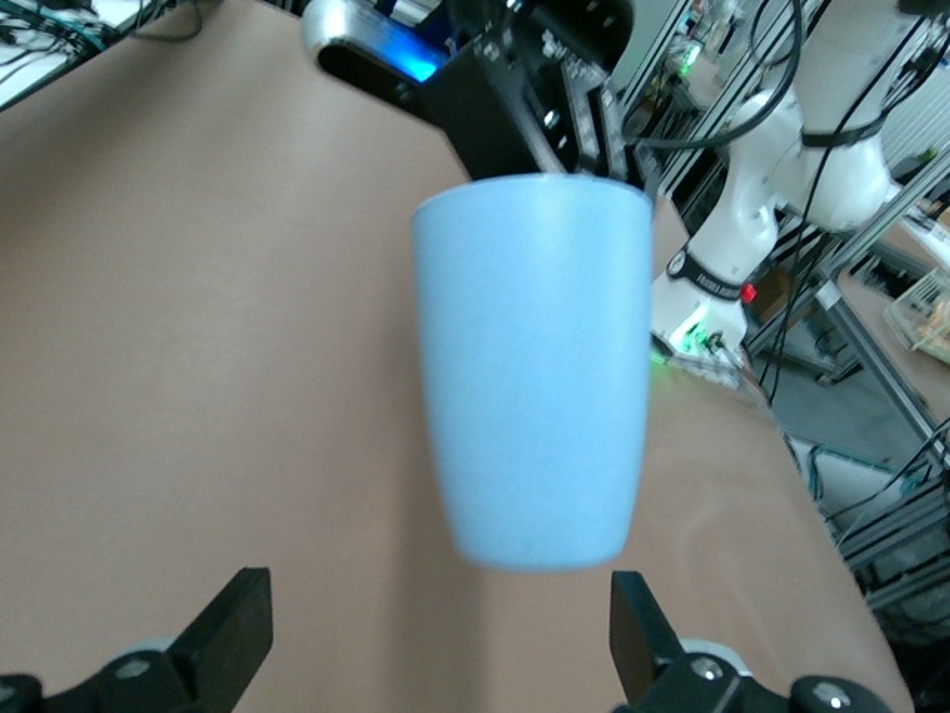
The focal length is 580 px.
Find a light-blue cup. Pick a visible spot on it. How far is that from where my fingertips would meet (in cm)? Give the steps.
Where the fingertips would meet: pixel (443, 580), depth ≈ 16.4 cm
Light-blue cup: pixel (532, 263), depth ≈ 17.0 cm
Ahead = object depth - fingertip depth = 17.0 - 16.4 = 0.6 cm
Right of the fingertips ≈ 2.6 cm
Down from the fingertips ≈ -9.1 cm
Total distance = √(ahead² + right² + down²) = √(0.6² + 2.6² + (-9.1)²) = 9.5 cm
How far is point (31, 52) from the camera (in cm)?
78.8
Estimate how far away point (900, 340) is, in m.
1.890
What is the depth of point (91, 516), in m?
0.446
